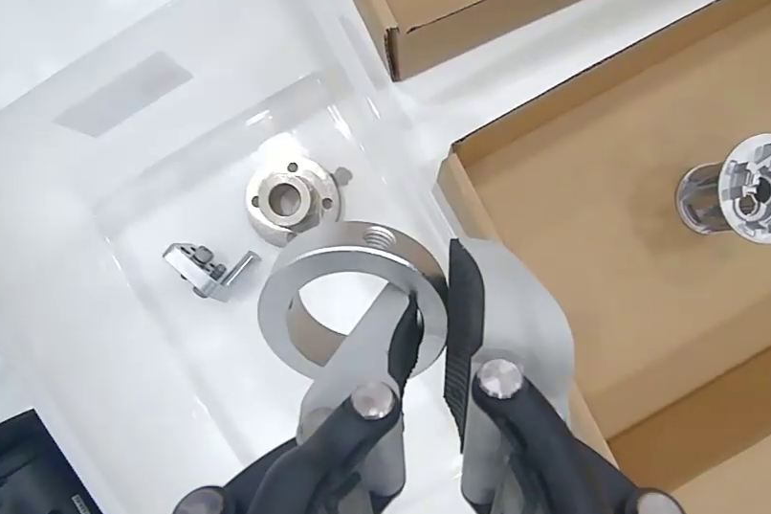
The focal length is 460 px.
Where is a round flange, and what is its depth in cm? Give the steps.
Location: (292, 190)
Opposite edges: (246, 207), (325, 170)
Size in the image = sqrt((325 - 246)**2 + (207 - 170)**2) = 87 px
Actual size ~ 5.3 cm
Distance from the camera = focal length * actual size / size in the image = 460 * 5.3 / 87 = 28.0 cm
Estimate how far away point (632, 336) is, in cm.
30.1
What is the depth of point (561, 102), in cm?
27.7
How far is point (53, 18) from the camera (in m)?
0.276
